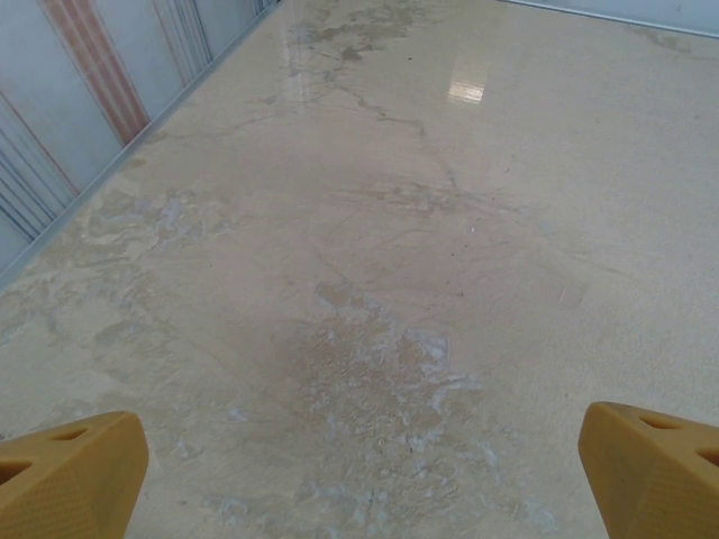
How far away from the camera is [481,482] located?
176 millimetres

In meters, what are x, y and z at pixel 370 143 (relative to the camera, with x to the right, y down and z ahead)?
(0.010, -0.083, 0.289)

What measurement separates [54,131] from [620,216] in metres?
0.367

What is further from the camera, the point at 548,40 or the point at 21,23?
the point at 548,40

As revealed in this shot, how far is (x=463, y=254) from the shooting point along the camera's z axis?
0.784 feet

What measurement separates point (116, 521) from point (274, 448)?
103mm

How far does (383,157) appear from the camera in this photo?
0.281 m

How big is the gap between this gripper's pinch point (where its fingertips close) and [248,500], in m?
0.107

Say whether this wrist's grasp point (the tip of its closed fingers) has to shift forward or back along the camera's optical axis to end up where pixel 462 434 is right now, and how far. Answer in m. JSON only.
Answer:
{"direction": "forward", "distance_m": 0.093}

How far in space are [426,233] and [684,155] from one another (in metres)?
0.185

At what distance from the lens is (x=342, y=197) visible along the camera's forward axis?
263 mm

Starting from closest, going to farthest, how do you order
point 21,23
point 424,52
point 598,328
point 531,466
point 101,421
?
point 101,421 < point 531,466 < point 598,328 < point 21,23 < point 424,52

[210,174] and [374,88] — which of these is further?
[374,88]

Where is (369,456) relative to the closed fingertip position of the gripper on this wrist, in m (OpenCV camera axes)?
(0.004, 0.043, 0.089)

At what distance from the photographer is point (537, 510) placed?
170mm

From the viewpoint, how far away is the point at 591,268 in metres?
0.234

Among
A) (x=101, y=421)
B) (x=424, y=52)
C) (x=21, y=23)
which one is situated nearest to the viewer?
(x=101, y=421)

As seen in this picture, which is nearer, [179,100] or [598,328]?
[598,328]

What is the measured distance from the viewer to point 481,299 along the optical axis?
8.80 inches

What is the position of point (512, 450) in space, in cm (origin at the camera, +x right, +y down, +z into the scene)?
(6.6, 7.6, 18.3)

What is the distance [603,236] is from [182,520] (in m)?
0.249

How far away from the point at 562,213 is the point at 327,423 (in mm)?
178

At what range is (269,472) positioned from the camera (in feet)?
0.585

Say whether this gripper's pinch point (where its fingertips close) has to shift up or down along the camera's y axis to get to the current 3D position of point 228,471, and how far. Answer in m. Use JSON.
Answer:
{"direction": "down", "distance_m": 0.048}

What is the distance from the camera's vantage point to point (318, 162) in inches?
10.97

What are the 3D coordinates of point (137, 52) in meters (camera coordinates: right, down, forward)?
(-0.173, -0.172, 0.346)

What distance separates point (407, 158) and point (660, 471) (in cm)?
23.4
